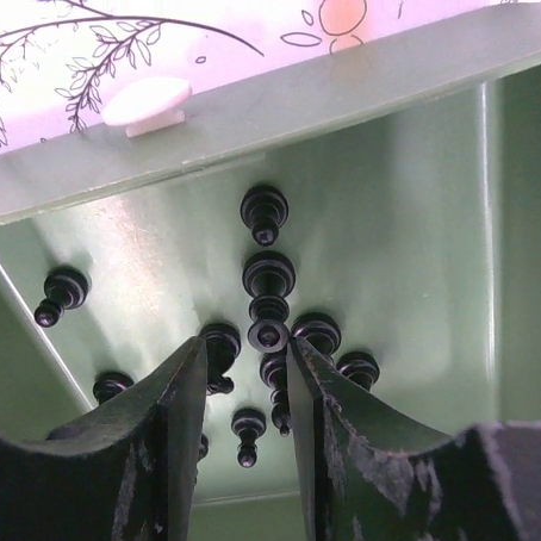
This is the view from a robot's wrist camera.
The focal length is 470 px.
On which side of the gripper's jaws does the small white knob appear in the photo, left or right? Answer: left
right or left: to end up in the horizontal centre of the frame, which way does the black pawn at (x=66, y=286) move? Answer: right
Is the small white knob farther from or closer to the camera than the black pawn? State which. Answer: closer
